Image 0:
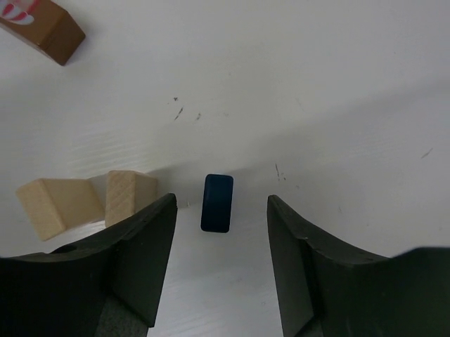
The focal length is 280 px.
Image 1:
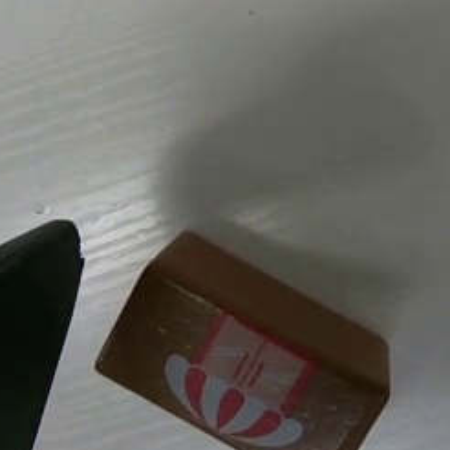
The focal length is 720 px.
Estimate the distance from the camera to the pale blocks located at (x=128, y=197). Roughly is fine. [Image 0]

139 millimetres

